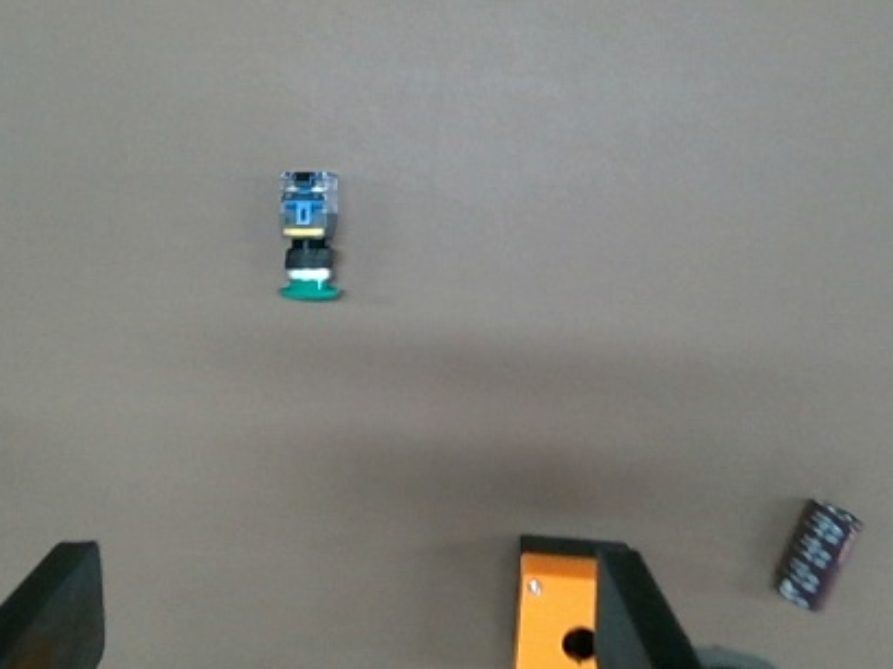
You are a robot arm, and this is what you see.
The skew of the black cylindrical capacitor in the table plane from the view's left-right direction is 64 degrees.
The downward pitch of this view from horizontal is 81 degrees.
